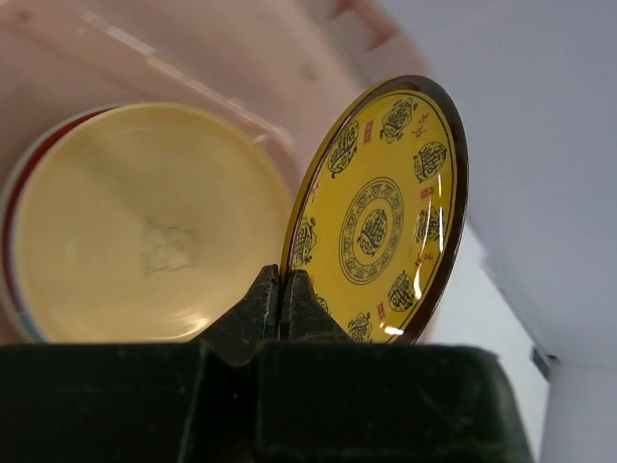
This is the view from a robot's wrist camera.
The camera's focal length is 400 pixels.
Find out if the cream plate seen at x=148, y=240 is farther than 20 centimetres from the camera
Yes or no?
Yes
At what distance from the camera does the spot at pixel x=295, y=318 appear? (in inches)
Approx. 3.7 inches
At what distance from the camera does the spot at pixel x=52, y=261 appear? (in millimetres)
Approx. 231 millimetres
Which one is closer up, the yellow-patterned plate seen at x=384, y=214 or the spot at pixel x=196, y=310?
The yellow-patterned plate seen at x=384, y=214
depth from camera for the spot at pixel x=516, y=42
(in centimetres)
Approx. 44.1 centimetres
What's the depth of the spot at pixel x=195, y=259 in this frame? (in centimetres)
Approx. 30.0 centimetres
